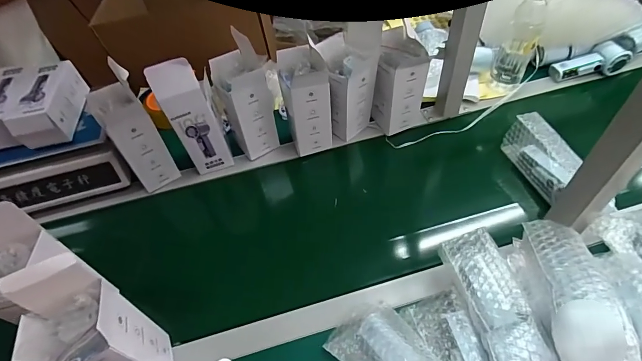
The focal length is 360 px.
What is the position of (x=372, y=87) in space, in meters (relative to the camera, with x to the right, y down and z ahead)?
(0.098, -0.174, 0.679)

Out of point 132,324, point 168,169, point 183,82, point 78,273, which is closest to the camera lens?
point 78,273

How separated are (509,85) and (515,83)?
2.3 cm

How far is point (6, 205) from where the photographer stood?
1.329ft

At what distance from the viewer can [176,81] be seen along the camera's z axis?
1.855ft

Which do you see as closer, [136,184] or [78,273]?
[78,273]

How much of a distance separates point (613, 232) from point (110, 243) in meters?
1.005

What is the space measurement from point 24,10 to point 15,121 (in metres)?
0.368

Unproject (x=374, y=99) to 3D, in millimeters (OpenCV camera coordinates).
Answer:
(109, -165, 736)

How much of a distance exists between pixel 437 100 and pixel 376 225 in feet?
1.259

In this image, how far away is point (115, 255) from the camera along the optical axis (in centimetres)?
89.8

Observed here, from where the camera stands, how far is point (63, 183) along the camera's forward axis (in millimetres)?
665

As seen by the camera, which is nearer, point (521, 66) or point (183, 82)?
point (183, 82)

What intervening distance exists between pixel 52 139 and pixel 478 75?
2.890 feet

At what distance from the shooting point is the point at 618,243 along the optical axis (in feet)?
1.683

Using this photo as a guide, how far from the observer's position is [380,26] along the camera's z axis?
58.9cm

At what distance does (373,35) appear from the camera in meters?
0.598

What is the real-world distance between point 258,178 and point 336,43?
345mm

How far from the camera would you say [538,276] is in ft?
1.501

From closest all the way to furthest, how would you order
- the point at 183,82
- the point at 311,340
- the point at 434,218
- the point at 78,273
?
the point at 78,273, the point at 311,340, the point at 183,82, the point at 434,218

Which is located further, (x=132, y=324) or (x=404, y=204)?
(x=404, y=204)

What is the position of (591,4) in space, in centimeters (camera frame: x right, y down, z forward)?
(54.6, -35.5, 73.1)

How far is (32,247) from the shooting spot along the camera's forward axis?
16.77 inches
